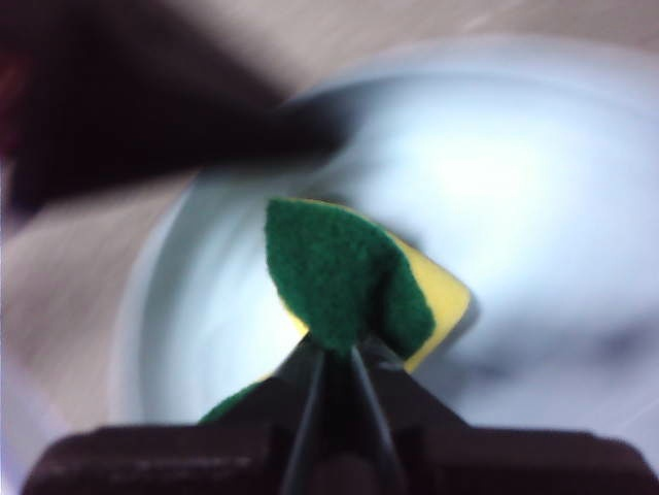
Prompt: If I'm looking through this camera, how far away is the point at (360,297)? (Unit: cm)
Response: 12.9 centimeters

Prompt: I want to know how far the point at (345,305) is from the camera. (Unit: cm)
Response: 12.6 centimeters

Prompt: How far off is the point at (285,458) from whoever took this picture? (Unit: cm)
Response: 6.8 centimeters

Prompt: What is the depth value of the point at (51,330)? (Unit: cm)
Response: 32.8 centimeters

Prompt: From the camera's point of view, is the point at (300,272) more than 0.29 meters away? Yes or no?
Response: No

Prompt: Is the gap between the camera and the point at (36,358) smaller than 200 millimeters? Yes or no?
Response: No

